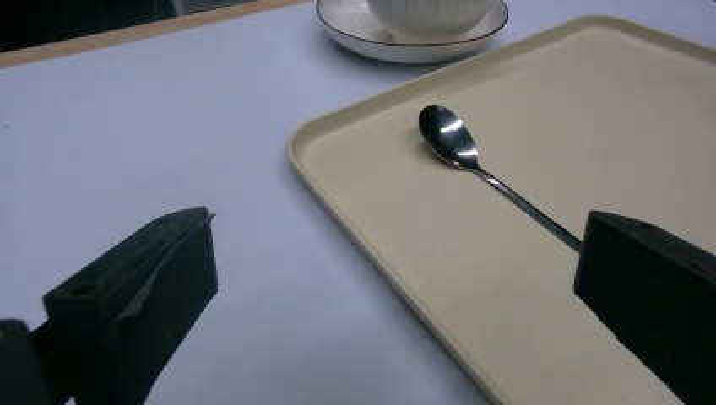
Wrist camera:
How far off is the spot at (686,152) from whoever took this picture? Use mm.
248 mm
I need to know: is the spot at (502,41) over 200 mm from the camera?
yes
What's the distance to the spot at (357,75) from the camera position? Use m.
0.320 m
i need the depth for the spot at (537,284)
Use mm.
180 mm
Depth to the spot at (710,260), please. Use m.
0.066 m
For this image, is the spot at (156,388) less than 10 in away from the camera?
yes
